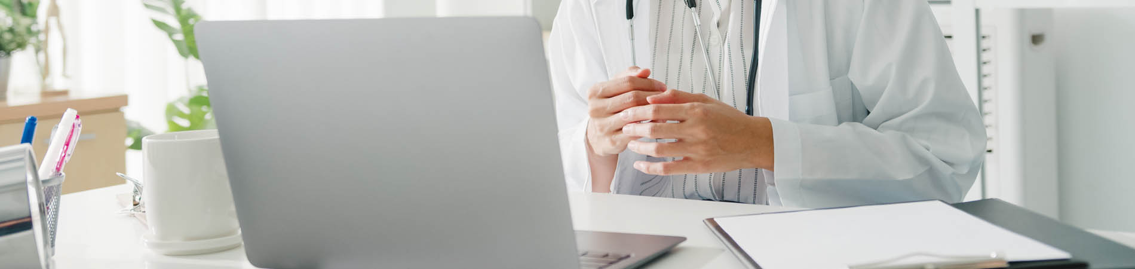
how far is it the white ceramic mug at x=187, y=194 to the white saucer at x=192, y=245
In inches, please. Just the number. Answer: 1.7
Tell me the width of the white ceramic mug in the real world. In inches, please. Just the number. Answer: 2.8
Estimate depth: the white ceramic mug. In inches, please. Just the number. Answer: 37.8
